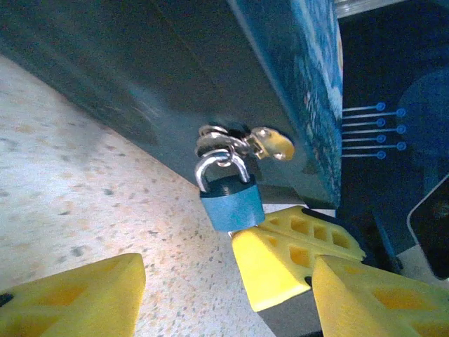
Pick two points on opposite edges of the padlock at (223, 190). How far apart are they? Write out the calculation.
Physical span ≈ 2.4 cm
Edges: (201, 197), (255, 181)
Span in pixels = √((255 - 201)² + (197 - 181)²) = 56 px
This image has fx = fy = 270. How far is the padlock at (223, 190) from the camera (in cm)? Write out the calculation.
Distance = focal length · physical span / span in pixels = 270 · 2.4 / 56 = 11.6 cm
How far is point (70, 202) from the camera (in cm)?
10.4
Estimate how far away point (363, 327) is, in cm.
6.1
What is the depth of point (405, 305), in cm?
6.8
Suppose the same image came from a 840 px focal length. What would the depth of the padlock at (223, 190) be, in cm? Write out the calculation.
Distance = focal length · physical span / span in pixels = 840 · 2.4 / 56 = 36.0 cm
